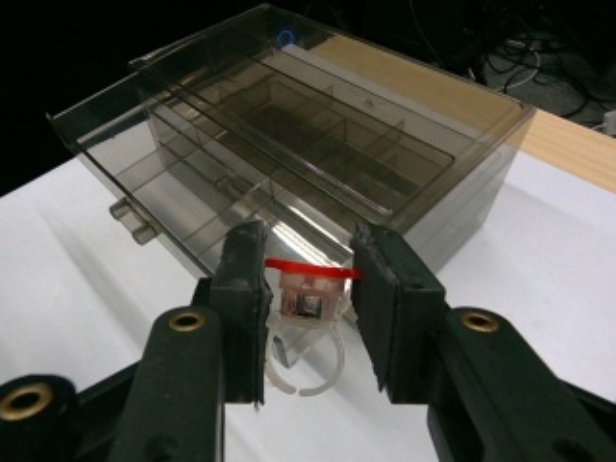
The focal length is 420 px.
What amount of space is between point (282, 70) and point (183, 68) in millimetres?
88

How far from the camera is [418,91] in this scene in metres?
0.28

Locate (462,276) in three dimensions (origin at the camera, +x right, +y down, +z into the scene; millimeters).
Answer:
(104, 31, 291)

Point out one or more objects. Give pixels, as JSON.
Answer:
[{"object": "red strip", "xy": [308, 270]}]

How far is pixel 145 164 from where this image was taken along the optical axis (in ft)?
0.84

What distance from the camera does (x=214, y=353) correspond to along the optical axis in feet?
0.20

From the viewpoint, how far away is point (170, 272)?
0.30 meters

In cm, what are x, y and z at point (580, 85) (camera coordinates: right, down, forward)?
(95.7, -51.4, 154.9)

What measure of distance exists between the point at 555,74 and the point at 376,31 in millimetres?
680

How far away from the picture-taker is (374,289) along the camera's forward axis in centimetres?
8.6

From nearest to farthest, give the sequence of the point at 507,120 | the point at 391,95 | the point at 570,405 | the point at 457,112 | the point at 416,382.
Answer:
the point at 570,405, the point at 416,382, the point at 507,120, the point at 457,112, the point at 391,95

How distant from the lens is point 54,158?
1.09m

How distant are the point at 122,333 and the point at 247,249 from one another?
0.727ft

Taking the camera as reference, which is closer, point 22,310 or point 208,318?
point 208,318

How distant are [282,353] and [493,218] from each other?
0.722 feet

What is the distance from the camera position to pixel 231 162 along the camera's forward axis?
10.29 inches

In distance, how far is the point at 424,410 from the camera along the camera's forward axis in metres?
0.24

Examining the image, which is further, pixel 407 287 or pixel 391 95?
pixel 391 95
